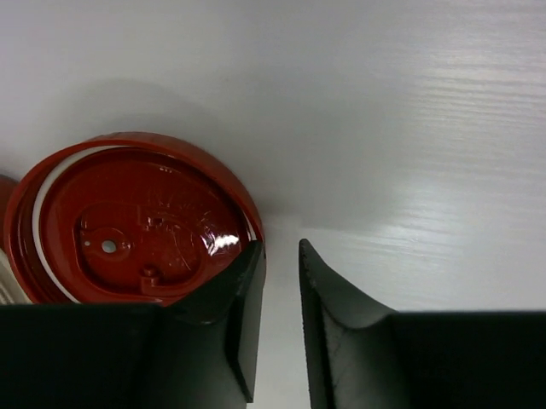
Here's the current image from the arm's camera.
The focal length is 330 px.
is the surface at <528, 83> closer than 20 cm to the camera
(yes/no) yes
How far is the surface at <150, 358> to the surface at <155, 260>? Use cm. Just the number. 12.8
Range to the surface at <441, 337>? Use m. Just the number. 0.032
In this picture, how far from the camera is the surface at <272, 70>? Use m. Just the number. 0.131
